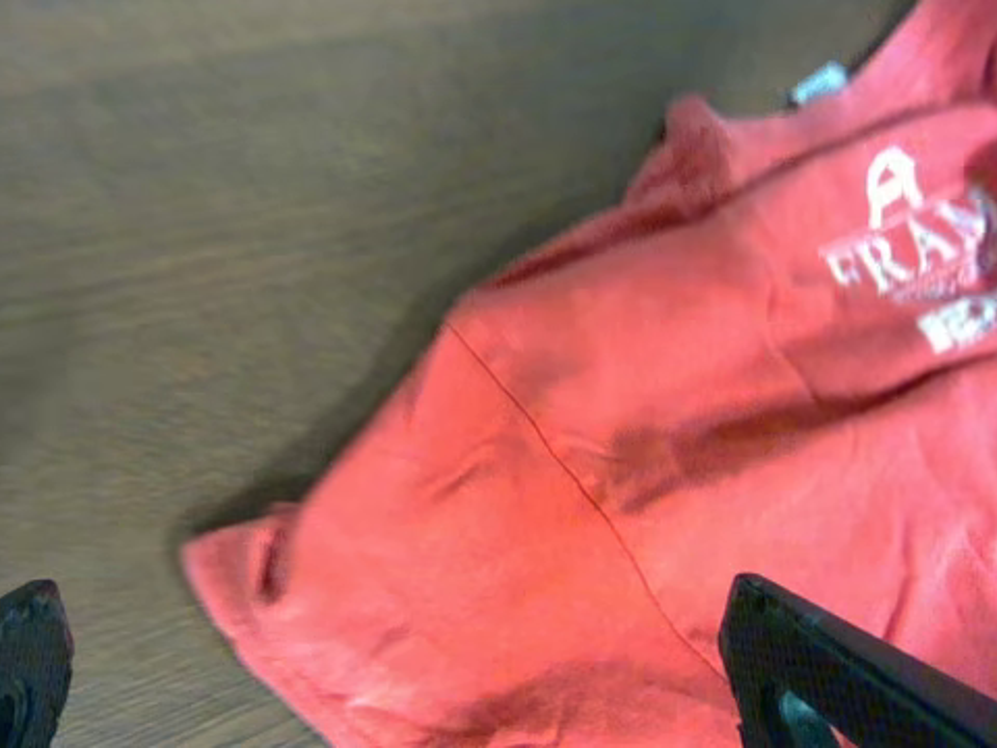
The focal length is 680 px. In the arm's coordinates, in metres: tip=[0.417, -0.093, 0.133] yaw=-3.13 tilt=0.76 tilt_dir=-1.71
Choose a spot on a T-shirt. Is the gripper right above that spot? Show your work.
T-shirt: pixel (738, 391)
Spot straight below the gripper: (342, 593)
Gap right in the picture ≈ 0.151 m
Gap up in the picture ≈ 0.075 m
Picture right, in the arm's axes = (cos(yaw), sin(yaw)) = (cos(-3.13), sin(-3.13)) = (-1.000, -0.012)
Picture up, in the arm's axes = (-sin(yaw), cos(yaw)) = (0.012, -1.000)
Move = gap right · picture right + gap up · picture up = 0.151 · (-1.000, -0.012) + 0.075 · (0.012, -1.000) = (-0.150, -0.077) m
Target = tip + move = (0.417, -0.093) + (-0.150, -0.077) = (0.267, -0.170) m
Length of the move = √((-0.150)² + (-0.077)²) = 0.169 m
Lined up (within 0.02 m)? 0.169 ≥ 0.02, so no
